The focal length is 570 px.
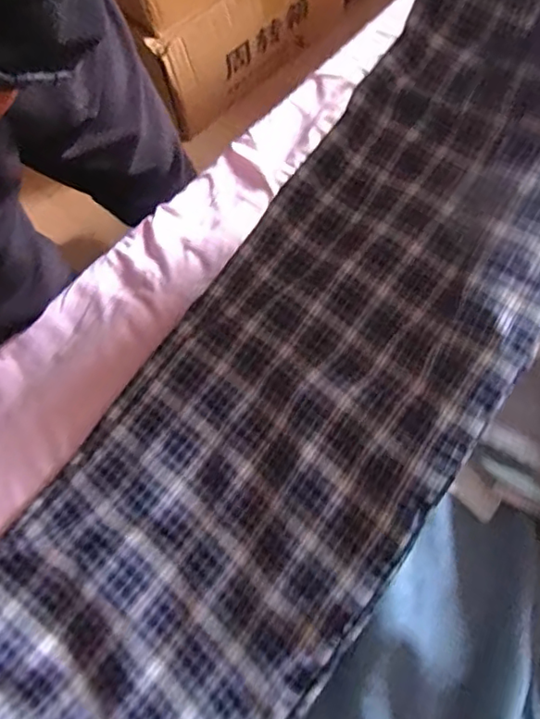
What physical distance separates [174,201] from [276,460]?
0.330 m

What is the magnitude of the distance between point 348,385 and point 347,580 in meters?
0.145

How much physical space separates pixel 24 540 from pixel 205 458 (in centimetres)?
16.1

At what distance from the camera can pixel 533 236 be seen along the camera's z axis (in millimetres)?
439

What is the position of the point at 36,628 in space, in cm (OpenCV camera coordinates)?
(-18.3, 19.7, 54.5)

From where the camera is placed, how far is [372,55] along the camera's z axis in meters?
0.705

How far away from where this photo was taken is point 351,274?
52.0 cm

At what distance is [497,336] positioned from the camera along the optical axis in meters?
0.444

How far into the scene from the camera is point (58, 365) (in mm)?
628

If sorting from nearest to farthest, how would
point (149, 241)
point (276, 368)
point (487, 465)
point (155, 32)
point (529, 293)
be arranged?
point (529, 293), point (487, 465), point (276, 368), point (149, 241), point (155, 32)

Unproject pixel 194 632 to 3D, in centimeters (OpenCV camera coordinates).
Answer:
(-5.5, 19.9, 53.0)

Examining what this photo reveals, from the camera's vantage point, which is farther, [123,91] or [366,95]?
[123,91]

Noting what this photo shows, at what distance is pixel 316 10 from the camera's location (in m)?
1.068

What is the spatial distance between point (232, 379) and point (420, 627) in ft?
0.809

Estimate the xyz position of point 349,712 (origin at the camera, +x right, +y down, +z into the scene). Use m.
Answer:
(0.067, 0.253, 0.518)

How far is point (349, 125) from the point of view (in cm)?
53.3

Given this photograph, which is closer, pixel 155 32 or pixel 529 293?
pixel 529 293

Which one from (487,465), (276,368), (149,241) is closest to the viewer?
(487,465)

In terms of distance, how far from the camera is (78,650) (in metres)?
0.542

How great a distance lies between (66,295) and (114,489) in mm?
230

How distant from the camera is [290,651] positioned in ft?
1.635

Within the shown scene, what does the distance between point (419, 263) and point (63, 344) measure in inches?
15.14

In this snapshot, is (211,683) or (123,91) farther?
(123,91)
